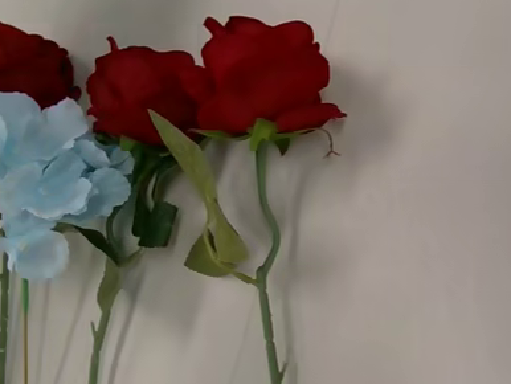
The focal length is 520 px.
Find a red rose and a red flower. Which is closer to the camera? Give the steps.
Red rose: pixel (0, 57), depth ≈ 37.9 cm
Red flower: pixel (248, 72), depth ≈ 25.9 cm
Depths: 25.9 < 37.9
Answer: red flower
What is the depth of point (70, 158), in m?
0.318
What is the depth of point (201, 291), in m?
0.350
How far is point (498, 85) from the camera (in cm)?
26.9
